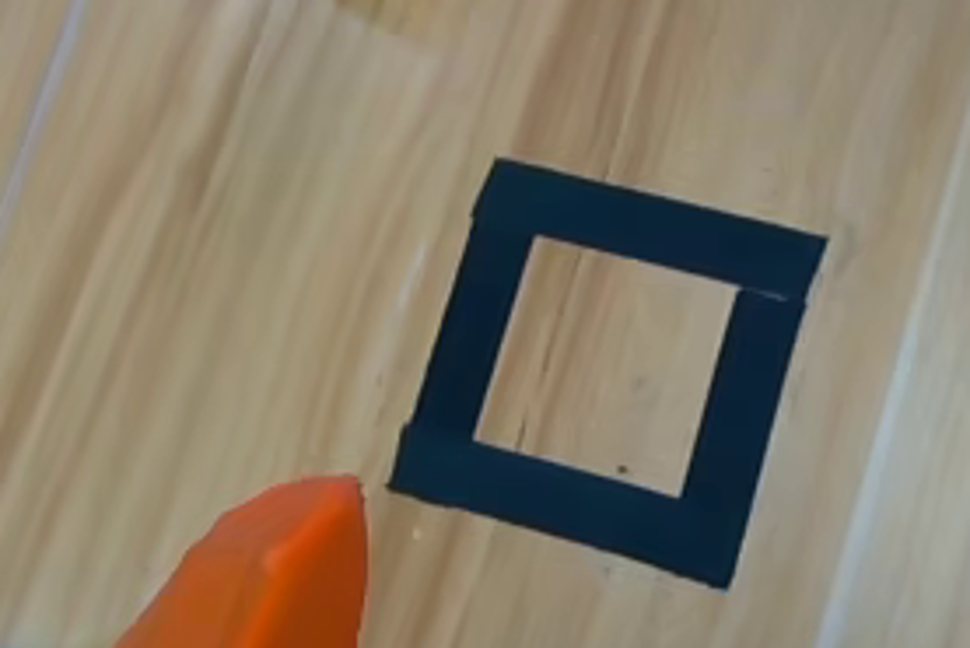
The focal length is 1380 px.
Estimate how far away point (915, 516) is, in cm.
37.0
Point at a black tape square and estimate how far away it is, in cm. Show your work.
Position in the image: (688, 534)
Endpoints: (559, 535), (652, 198)
Size in pixels = sqrt((652 - 559)**2 + (535 - 198)**2) = 350 px
Actual size ~ 10.0 cm
Distance = focal length * actual size / size in pixels = 1380 * 10.0 / 350 = 39.4 cm
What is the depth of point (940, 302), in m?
0.378
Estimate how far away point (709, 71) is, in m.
0.402
